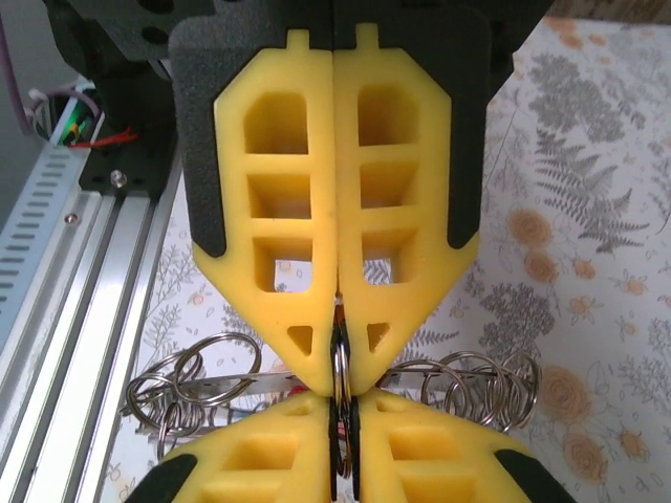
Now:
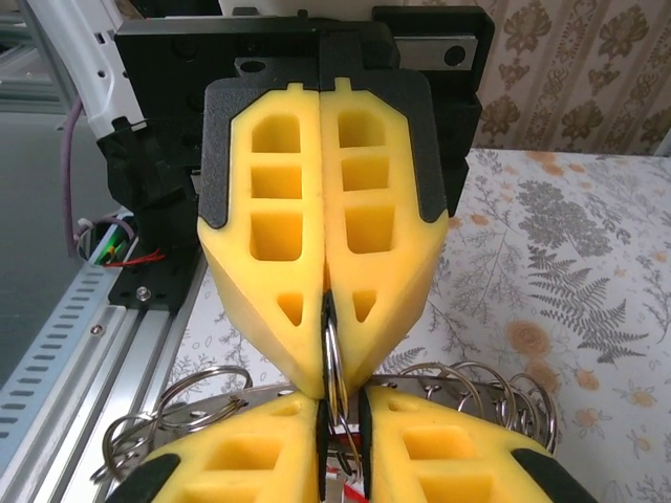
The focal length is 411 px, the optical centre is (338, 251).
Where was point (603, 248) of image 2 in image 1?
[615, 134]
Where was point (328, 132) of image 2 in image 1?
moved
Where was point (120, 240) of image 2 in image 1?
[83, 117]
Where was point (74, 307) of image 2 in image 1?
[42, 194]
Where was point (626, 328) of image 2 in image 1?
[628, 218]
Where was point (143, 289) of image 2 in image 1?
[117, 174]
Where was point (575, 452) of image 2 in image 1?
[565, 336]
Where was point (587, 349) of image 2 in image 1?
[587, 239]
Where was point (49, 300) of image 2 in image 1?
[11, 185]
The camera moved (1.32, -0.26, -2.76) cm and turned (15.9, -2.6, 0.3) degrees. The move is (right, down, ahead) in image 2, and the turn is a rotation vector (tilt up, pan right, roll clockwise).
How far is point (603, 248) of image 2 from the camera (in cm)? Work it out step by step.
Same point in image 1: (615, 134)
Lens distortion: small
With the camera's turn undone = (615, 134) rotated by (-15.9, 2.6, -0.3) degrees = (631, 248)
Disparity in x = 631 − 603 = 28 px
Pixels from centre = 631 − 338 = 293 px
Depth = (focal length × move right − pixels from centre × move ahead) / disparity = (411 × 1.32 − 293 × (-2.76)) / 28 = (542.52 − (-808.68)) / 28 = 1351.2 / 28 = 48.3 cm
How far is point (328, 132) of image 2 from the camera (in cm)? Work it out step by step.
Same point in image 1: it moved, so can't triangulate
Depth ≈ 8.8 cm
